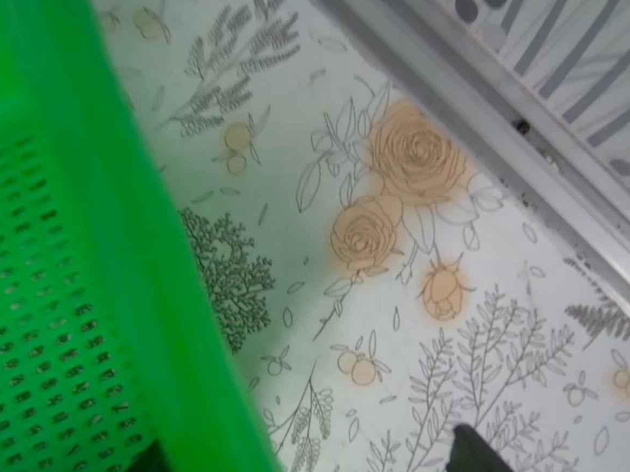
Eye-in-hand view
[request] do i go right to grab the green plastic basket @ (14, 344)?
[reply] No.
[request] If we only count the gripper's forward direction, how far is the green plastic basket @ (14, 344) from the fingertips (inches)? Answer in a sentence.
[reply] The approach-axis offset between the TCP and the green plastic basket @ (14, 344) is 1.9 in.
